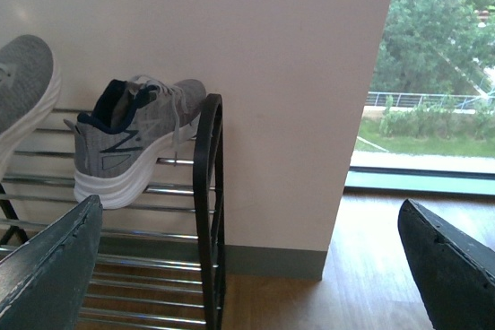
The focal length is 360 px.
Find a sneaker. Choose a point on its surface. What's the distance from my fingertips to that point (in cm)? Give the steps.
Where the fingertips would meet: pixel (249, 208), depth ≈ 10.0 cm
Sneaker: pixel (138, 119), depth ≈ 41.3 cm
Forward = object depth - fingertip depth = 41.3 - 10.0 = 31.3 cm
Right of the fingertips ≈ -10.4 cm
Down from the fingertips ≈ -3.2 cm
Distance = √(forward² + right² + down²) = √(31.3² + (-10.4)² + (-3.2)²) = 33.1 cm
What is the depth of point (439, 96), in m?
1.023
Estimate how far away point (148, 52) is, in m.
0.566
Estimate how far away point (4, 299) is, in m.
0.063
